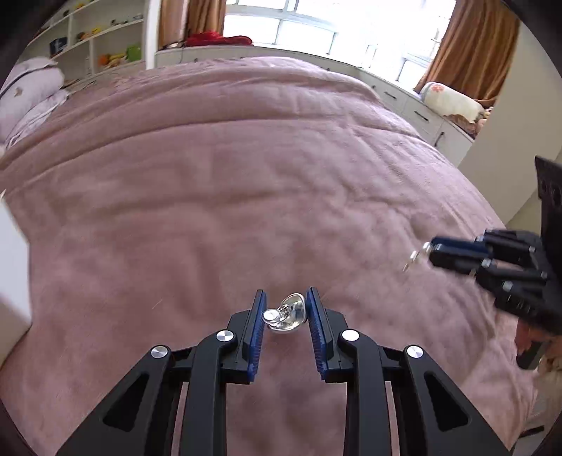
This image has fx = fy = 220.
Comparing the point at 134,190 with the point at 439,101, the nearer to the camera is the point at 134,190.
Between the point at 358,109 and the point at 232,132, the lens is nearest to the point at 232,132.
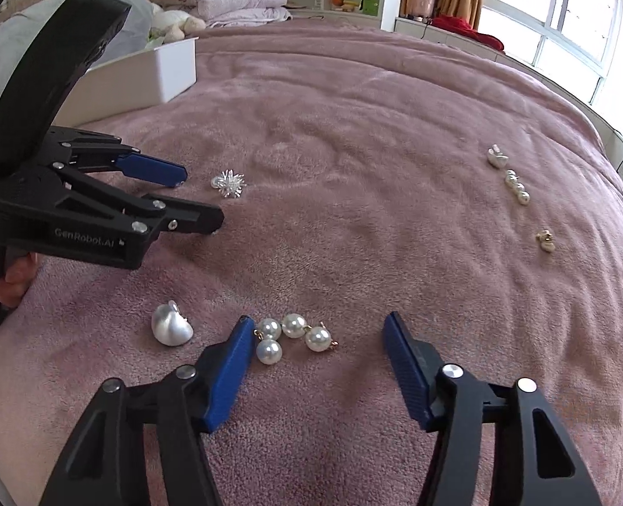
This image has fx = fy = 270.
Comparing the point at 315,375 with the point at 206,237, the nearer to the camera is the point at 315,375.
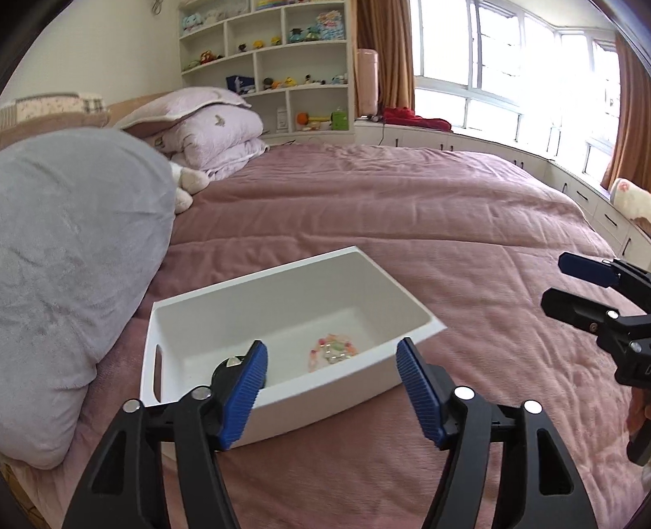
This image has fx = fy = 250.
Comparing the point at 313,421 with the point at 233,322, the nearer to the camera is the point at 313,421.
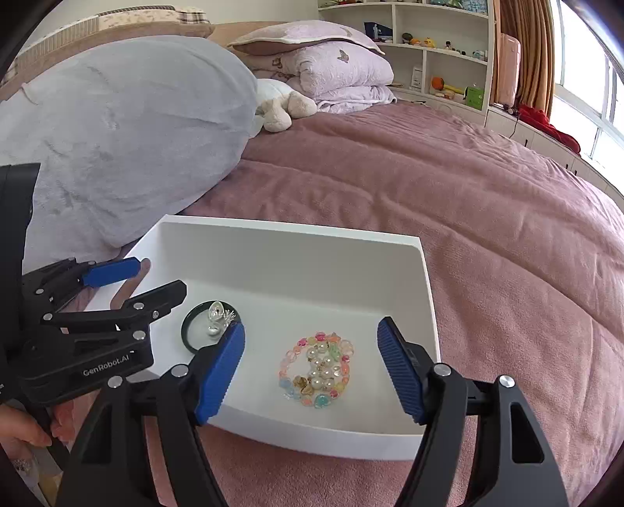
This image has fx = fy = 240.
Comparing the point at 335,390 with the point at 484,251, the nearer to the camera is the point at 335,390.
